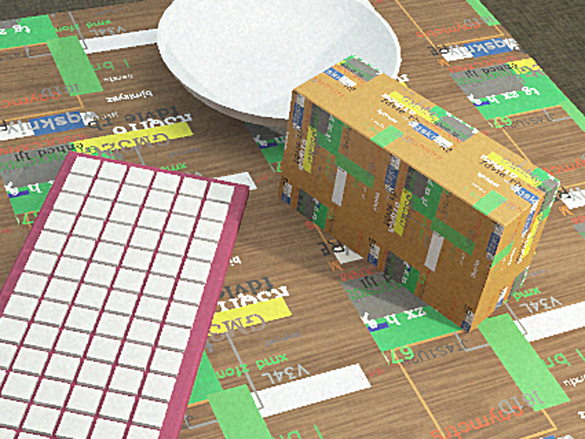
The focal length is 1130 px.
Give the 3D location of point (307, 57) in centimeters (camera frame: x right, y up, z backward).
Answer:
(1.2, 13.1, -91.9)

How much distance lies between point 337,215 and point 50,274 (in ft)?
0.637

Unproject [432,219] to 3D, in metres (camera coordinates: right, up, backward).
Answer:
(0.087, 0.000, -0.700)

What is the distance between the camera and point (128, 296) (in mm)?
696

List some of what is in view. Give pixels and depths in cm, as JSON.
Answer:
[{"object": "keyboard", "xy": [81, 370], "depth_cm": 65.1}, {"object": "bowl", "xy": [267, 41], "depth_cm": 92.7}, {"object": "box", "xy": [413, 190], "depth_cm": 69.9}]

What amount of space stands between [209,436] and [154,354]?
0.194 ft

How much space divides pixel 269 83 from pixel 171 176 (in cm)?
14.9

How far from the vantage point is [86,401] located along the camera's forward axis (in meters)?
0.636

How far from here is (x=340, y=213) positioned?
0.759 meters

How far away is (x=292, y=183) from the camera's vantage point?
0.780 m

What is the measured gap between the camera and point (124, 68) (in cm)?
88.9

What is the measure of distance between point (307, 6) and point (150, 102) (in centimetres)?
16.6

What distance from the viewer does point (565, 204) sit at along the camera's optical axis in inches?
32.63

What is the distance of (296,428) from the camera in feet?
2.162

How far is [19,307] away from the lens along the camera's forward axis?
0.680 metres
